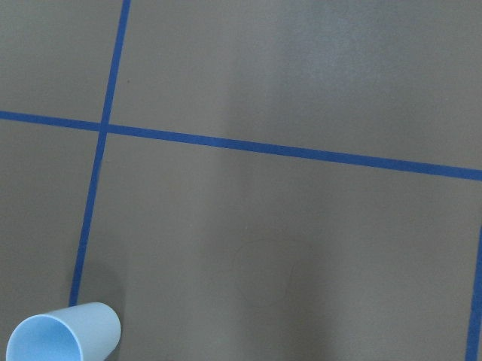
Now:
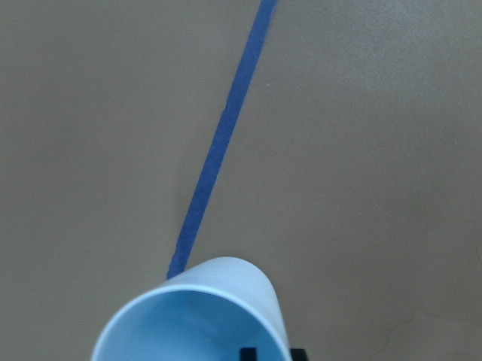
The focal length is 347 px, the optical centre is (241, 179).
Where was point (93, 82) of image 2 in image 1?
[18, 221]
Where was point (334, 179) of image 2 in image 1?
[138, 253]
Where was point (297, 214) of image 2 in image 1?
[123, 274]
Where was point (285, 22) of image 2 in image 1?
[104, 178]
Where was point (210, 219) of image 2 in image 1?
[82, 284]
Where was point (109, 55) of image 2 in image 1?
[25, 206]
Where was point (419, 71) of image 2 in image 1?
[168, 192]
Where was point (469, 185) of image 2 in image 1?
[201, 245]
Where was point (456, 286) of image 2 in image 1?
[204, 300]
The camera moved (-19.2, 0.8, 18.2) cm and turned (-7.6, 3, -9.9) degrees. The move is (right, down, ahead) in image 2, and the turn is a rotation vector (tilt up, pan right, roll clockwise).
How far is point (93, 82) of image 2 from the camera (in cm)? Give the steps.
In image 1: (18, 221)
Lens distortion: small
With the camera's turn undone = (18, 221) rotated by (7.6, -3, 9.9) degrees = (-9, 134)
Disparity in x = -9 - 93 = -102 px
Pixels from centre = -9 - 241 = -250 px
Depth = (focal length * move right - pixels from centre * move ahead) / disparity = (347 * (-19.2) - (-250) * 18.2) / (-102) = (-6662.4 - (-4550)) / (-102) = -2112.4 / (-102) = 20.7 cm
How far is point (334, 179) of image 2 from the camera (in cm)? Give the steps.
In image 1: (138, 253)
Lens distortion: small
With the camera's turn undone = (138, 253) rotated by (7.6, -3, 9.9) degrees = (112, 187)
Disparity in x = 112 - 334 = -222 px
Pixels from centre = 112 - 241 = -129 px
Depth = (focal length * move right - pixels from centre * move ahead) / disparity = (347 * (-19.2) - (-129) * 18.2) / (-222) = (-6662.4 - (-2347.8)) / (-222) = -4314.6 / (-222) = 19.4 cm
